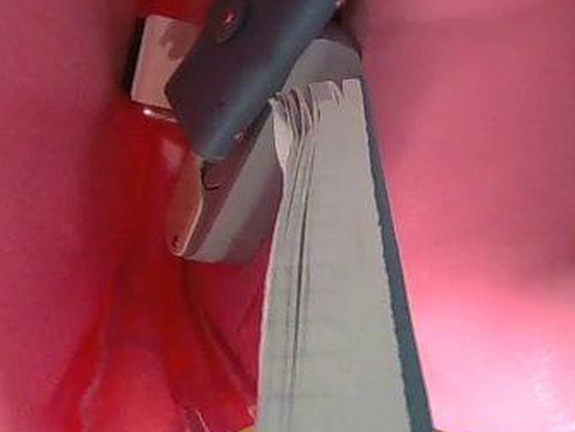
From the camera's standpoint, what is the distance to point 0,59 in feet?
0.83

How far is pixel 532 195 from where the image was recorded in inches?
8.25

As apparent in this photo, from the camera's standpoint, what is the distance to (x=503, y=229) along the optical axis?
0.22 metres

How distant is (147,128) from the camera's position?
33.5 cm

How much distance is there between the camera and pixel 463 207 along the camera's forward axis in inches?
8.98

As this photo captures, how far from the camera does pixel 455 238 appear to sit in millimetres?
229

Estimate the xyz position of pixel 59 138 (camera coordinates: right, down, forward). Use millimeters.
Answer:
(-94, -32, 289)

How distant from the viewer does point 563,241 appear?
0.650 ft

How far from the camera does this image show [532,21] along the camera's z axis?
0.21 meters

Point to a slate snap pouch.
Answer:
(255, 47)

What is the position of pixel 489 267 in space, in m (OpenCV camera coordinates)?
(0.067, 0.017, 0.219)

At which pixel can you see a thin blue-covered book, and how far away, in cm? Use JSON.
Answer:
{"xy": [324, 300], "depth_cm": 7.6}
